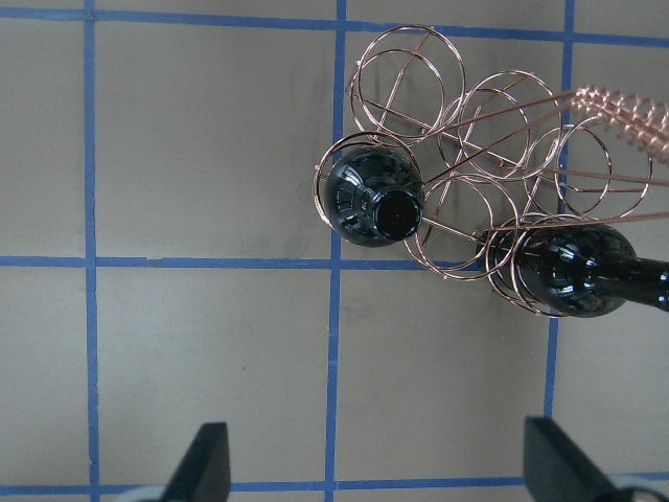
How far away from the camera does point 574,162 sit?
0.507 metres

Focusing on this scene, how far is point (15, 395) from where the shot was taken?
487mm

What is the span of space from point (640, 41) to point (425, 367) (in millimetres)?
408

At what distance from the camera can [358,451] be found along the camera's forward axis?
51.7 centimetres

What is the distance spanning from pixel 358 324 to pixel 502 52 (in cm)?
31.5

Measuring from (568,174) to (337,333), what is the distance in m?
0.293

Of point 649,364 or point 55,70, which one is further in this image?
point 649,364

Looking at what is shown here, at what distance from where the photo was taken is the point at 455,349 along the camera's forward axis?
0.515m

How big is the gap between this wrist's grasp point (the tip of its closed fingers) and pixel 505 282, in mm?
322

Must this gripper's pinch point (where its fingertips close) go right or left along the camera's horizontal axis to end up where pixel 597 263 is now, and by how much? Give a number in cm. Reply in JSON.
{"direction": "right", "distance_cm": 16.2}

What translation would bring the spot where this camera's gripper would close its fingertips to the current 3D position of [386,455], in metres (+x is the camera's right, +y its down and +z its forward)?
(0.038, 0.163, 0.360)

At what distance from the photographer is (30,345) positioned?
0.483 m

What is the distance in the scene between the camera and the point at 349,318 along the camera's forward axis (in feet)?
1.652

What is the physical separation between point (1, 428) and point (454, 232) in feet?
1.654

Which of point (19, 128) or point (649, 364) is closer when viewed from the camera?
point (19, 128)

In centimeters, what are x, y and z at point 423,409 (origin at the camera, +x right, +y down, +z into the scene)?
(8.9, 17.3, 51.8)

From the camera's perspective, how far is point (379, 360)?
510 millimetres

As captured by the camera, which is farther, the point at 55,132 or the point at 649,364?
the point at 649,364

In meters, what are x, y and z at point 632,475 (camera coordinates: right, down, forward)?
(0.331, 0.258, 0.543)

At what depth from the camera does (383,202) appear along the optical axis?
0.796 feet

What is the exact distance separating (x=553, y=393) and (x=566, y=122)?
0.291 m

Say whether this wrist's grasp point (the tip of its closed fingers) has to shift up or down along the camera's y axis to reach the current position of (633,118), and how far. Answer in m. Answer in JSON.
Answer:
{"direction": "up", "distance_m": 0.109}

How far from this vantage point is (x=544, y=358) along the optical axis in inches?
20.59

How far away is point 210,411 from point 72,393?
0.140m

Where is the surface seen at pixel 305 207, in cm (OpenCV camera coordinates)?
(-3.5, -4.1, 49.0)
